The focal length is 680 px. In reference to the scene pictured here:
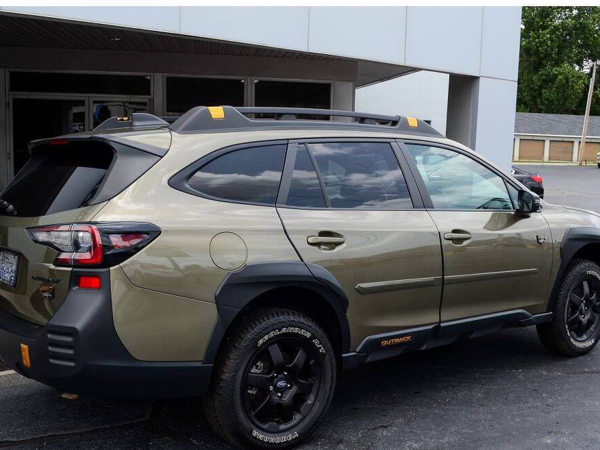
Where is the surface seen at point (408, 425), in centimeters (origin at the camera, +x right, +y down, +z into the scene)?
(64, 118, 399)

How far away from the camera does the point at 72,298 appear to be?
3.09m

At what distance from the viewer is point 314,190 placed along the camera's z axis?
386 centimetres

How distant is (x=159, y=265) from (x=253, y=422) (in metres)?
0.97

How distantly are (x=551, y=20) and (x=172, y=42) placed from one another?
65.3 metres

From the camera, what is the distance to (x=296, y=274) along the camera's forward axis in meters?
3.53

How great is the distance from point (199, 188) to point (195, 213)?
0.17 m

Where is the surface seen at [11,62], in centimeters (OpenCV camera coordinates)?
(-528, -297, 1257)

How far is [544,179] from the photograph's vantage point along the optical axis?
131 feet

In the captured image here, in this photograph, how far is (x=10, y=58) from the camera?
12534mm

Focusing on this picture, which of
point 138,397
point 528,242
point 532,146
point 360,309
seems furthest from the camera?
point 532,146

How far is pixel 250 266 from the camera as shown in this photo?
3.40 metres

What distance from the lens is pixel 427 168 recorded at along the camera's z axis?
444 centimetres

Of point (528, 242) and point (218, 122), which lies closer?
point (218, 122)

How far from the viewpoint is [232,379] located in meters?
3.37

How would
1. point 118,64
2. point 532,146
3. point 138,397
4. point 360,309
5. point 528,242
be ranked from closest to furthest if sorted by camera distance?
1. point 138,397
2. point 360,309
3. point 528,242
4. point 118,64
5. point 532,146

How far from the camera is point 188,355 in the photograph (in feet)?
10.7

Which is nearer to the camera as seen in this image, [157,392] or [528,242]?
[157,392]

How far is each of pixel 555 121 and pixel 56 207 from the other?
7551 cm

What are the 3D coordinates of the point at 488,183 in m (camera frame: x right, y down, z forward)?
(1.31, -0.29, 4.77)

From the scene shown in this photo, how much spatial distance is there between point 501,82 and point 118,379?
35.6 ft

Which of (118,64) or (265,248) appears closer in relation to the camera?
(265,248)

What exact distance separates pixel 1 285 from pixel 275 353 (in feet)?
4.85
